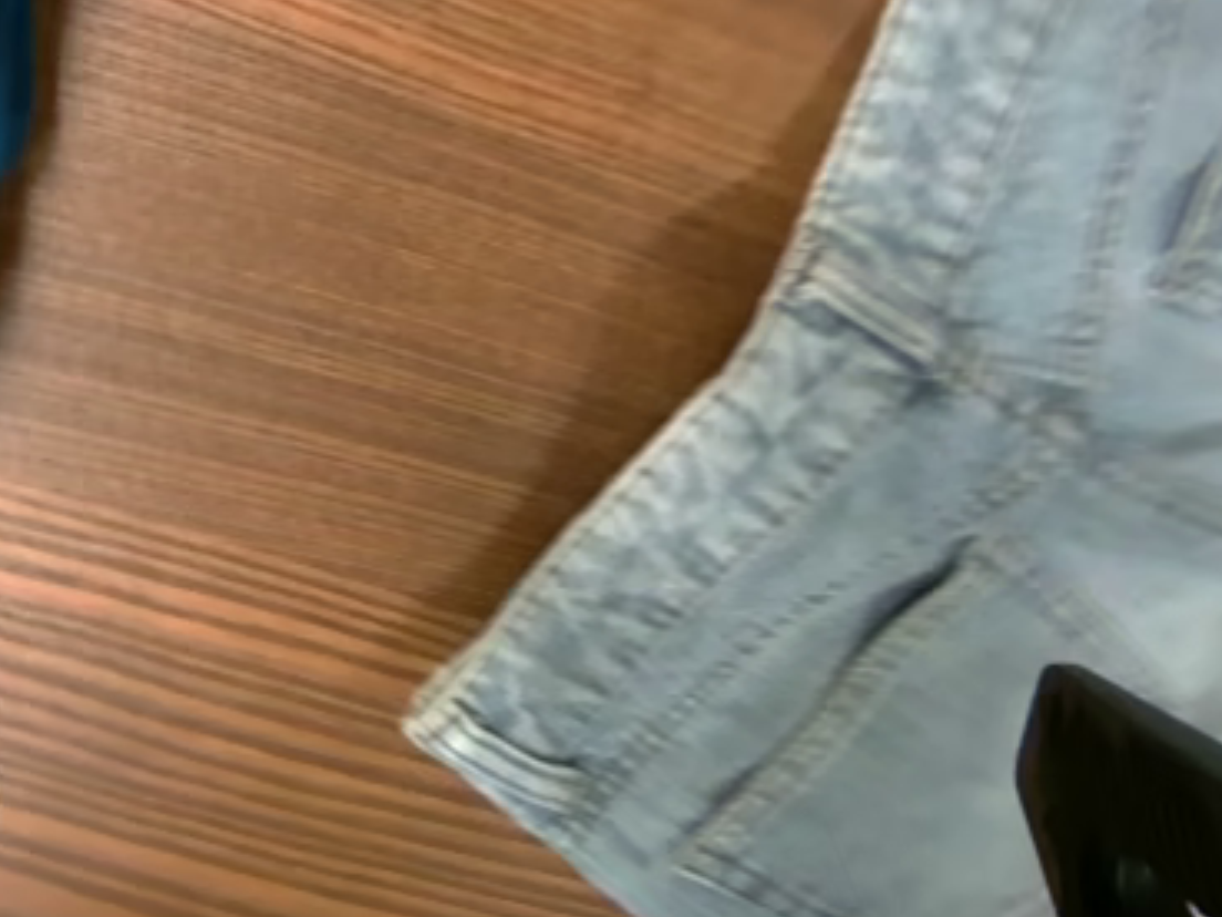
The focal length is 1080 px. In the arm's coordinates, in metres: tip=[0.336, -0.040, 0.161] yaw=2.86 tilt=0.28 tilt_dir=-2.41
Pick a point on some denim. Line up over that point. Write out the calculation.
Denim: at (1124, 423)
Spot straight below the gripper: (400, 321)
Gap right in the picture ≈ 0.201 m
Gap up in the picture ≈ -0.034 m
Picture right, in the arm's axes = (cos(yaw), sin(yaw)) = (cos(2.86), sin(2.86)) = (-0.961, 0.278)
Picture up, in the arm's axes = (-sin(yaw), cos(yaw)) = (-0.278, -0.961)
Move = gap right × picture right + gap up × picture up = 0.201 × (-0.961, 0.278) + (-0.034) × (-0.278, -0.961) = (-0.184, 0.089) m
Goal = tip + move = (0.336, -0.040) + (-0.184, 0.089) = (0.152, 0.049) m
Length of the move = √((-0.184)² + 0.089²) = 0.204 m
Lined up before the move (within 0.02 m)? 0.204 ≥ 0.02, so no
